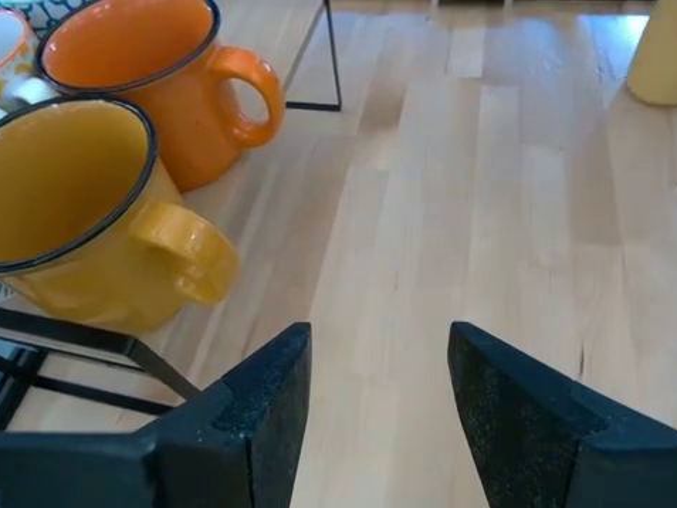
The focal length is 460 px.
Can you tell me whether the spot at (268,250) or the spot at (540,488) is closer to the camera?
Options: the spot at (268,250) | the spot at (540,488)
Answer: the spot at (540,488)
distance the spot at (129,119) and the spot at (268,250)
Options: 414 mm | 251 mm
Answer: 251 mm
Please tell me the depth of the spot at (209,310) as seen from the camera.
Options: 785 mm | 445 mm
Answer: 445 mm
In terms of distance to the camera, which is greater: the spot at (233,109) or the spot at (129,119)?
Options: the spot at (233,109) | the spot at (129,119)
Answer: the spot at (233,109)
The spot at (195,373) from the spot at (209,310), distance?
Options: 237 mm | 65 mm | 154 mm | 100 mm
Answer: 65 mm
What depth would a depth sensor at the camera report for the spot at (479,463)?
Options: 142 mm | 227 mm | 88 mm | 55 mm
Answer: 88 mm
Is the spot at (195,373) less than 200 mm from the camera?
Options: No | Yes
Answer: No
